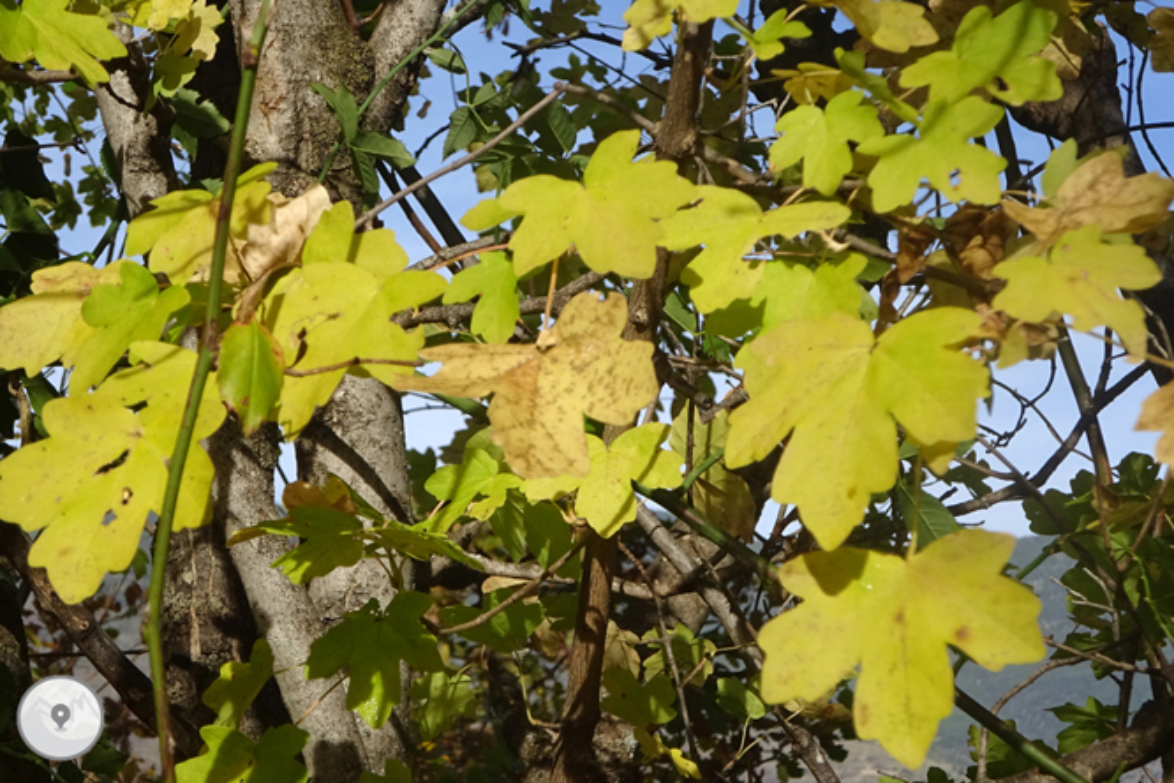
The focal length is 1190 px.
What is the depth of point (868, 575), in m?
0.29
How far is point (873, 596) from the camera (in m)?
0.29
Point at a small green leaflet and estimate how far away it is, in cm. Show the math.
Location: (591, 210)
Edges: (468, 226), (693, 191)
Size in pixels = sqrt((693 - 468)^2 + (226 - 191)^2) = 228 px
Actual size ≈ 6.2 cm
Distance from the camera = focal length * actual size / size in pixels = 1190 * 6.2 / 228 = 32.4 cm
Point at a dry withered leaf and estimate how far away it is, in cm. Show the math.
Location: (552, 385)
Edges: (397, 388), (651, 364)
Size in pixels = sqrt((651 - 397)^2 + (388 - 364)^2) = 255 px
Actual size ≈ 6.7 cm
Distance from the camera = focal length * actual size / size in pixels = 1190 * 6.7 / 255 = 31.3 cm
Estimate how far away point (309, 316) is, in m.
0.33
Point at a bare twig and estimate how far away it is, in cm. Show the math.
Location: (460, 159)
Edges: (355, 228), (566, 85)
Size in pixels = sqrt((566 - 355)^2 + (228 - 85)^2) = 255 px
Actual size ≈ 7.5 cm
Distance from the camera = focal length * actual size / size in pixels = 1190 * 7.5 / 255 = 35.0 cm
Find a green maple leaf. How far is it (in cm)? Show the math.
Location: (899, 630)
Edges: (765, 665), (1037, 598)
Size in pixels = sqrt((1037 - 765)^2 + (665 - 598)^2) = 280 px
Actual size ≈ 6.7 cm
Distance from the camera = focal length * actual size / size in pixels = 1190 * 6.7 / 280 = 28.5 cm
